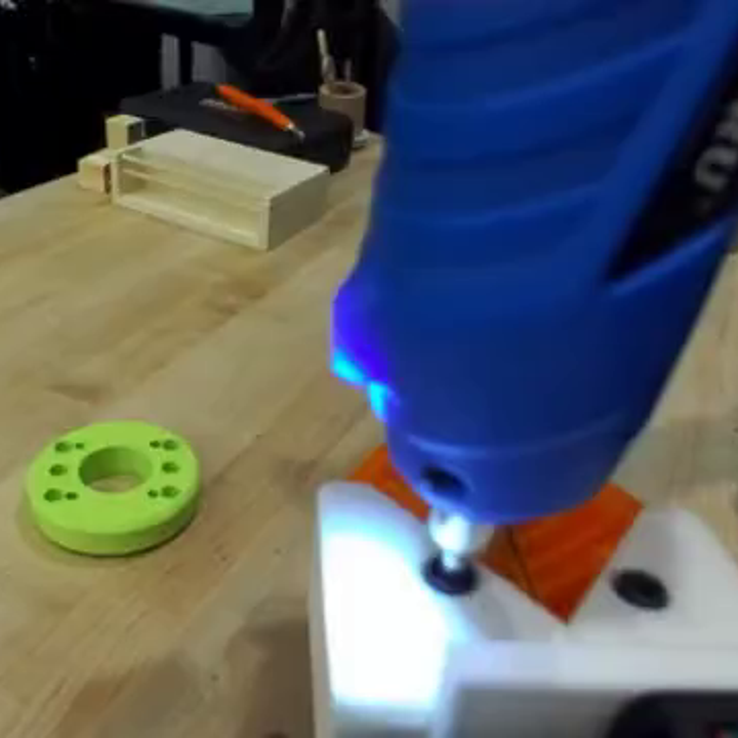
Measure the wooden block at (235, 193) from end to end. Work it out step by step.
True size: about 21.2 cm
Edge pixels: (113, 162), (320, 215)
Size in the image = sqrt((320 - 113)^2 + (215 - 162)^2) = 214 px
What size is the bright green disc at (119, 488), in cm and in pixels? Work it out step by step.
True size: about 8.6 cm
Edge pixels: (25, 488), (197, 488)
Size in the image = 197 - 25 = 172 px
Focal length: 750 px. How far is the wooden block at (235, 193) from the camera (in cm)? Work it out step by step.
Distance = focal length * true size / size in the image = 750 * 21.2 / 214 = 74.3 cm
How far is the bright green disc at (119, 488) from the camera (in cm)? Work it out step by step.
Distance = focal length * true size / size in the image = 750 * 8.6 / 172 = 37.5 cm
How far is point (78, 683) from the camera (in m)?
0.31
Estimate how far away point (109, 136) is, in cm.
79.3
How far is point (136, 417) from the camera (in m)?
0.46
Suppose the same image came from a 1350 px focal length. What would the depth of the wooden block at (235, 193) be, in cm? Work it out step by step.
Distance = focal length * true size / size in the image = 1350 * 21.2 / 214 = 133.7 cm
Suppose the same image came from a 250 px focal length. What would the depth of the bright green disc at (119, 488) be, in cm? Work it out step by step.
Distance = focal length * true size / size in the image = 250 * 8.6 / 172 = 12.5 cm
